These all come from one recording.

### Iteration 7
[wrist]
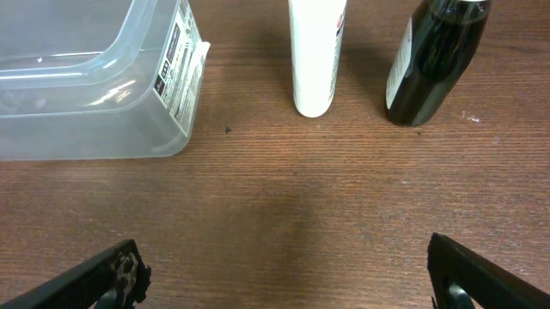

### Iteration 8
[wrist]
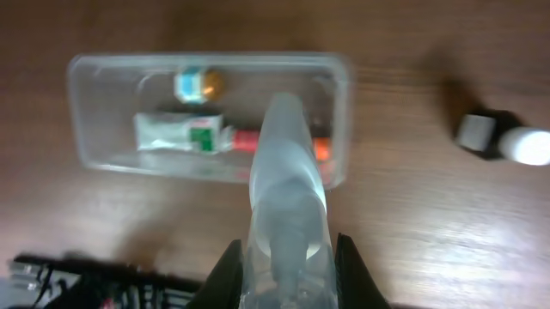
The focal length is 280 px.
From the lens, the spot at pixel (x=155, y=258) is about 18.9 inches away.
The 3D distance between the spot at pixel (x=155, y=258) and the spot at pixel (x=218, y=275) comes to 18.8 inches.
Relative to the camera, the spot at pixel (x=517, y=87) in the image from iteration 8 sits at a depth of 12.2 inches.
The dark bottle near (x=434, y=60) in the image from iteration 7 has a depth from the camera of 5.7 inches.
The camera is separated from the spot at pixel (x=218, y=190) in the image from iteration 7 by 7.7 inches.
